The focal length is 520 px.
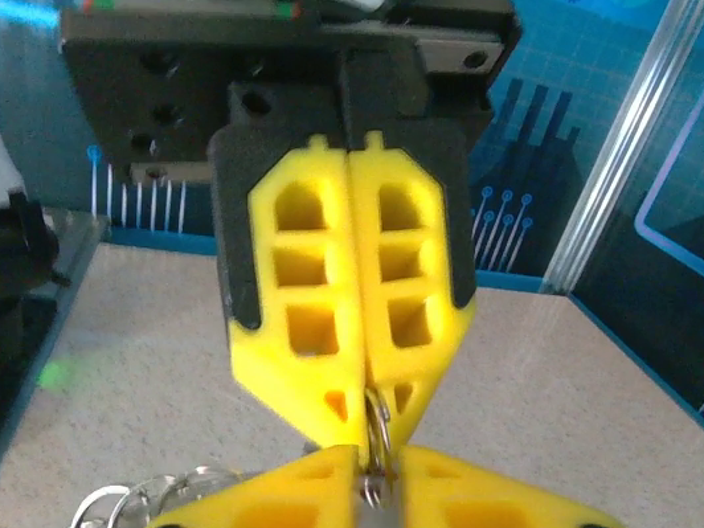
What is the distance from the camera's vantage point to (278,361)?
0.096 m

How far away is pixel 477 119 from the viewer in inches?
5.67

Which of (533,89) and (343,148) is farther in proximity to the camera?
(533,89)

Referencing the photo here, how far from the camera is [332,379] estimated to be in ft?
0.323

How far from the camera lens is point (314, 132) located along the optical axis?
0.105m

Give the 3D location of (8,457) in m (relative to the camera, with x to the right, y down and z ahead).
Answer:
(-0.238, 0.134, 0.360)

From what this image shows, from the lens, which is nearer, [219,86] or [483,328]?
[219,86]

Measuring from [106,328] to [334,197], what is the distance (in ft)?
1.551

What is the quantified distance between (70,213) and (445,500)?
740mm

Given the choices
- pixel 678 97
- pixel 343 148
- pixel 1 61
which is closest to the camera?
pixel 343 148

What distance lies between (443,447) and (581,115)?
573 millimetres

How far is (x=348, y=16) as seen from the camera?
11.7cm

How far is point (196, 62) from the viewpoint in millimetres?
104

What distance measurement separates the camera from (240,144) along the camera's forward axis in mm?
99

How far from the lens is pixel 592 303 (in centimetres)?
85.2

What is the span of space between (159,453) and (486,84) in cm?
36.6

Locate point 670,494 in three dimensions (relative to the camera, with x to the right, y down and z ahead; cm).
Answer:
(30.8, 22.3, 48.0)

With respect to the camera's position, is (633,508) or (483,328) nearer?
(633,508)

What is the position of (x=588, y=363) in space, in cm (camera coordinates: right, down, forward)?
(31.3, 13.2, 67.0)

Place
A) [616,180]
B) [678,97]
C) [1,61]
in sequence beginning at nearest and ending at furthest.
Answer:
[1,61], [678,97], [616,180]

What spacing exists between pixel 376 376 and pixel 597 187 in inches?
33.10

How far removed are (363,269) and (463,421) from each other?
0.447 m

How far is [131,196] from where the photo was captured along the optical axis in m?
0.706
